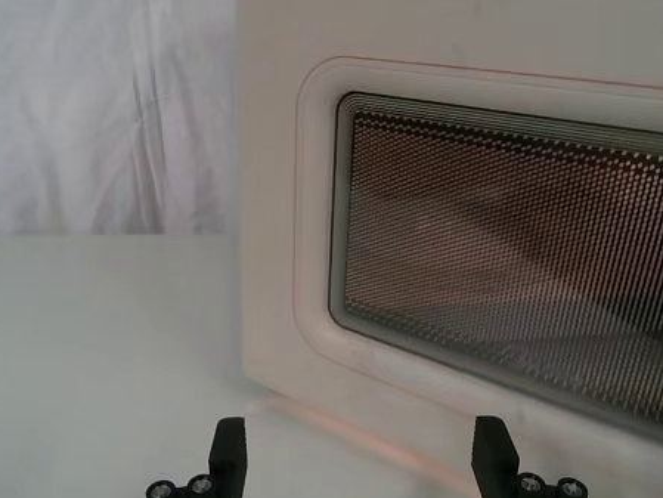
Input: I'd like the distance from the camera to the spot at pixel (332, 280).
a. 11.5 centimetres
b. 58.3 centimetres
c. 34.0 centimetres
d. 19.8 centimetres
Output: c. 34.0 centimetres
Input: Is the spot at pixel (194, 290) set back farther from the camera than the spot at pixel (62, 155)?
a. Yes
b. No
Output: b. No
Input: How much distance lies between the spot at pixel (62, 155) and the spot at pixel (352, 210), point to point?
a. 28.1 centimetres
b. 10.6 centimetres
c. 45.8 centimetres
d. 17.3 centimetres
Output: c. 45.8 centimetres
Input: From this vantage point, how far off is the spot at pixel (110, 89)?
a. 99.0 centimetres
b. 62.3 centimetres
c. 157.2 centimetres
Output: b. 62.3 centimetres
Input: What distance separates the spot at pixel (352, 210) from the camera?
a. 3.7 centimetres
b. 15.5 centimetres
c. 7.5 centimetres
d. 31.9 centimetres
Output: d. 31.9 centimetres
